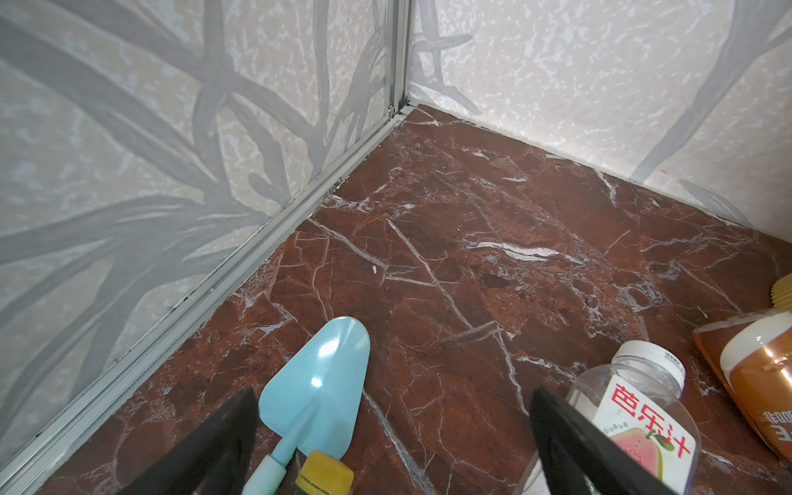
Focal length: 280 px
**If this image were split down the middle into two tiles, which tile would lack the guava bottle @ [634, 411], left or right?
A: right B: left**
B

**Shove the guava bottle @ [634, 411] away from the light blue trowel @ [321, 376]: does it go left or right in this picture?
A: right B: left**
A

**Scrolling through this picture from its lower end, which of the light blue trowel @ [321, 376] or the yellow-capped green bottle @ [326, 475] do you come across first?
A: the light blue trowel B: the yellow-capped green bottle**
B

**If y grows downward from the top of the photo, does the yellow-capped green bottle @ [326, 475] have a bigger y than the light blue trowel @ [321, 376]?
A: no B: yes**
B

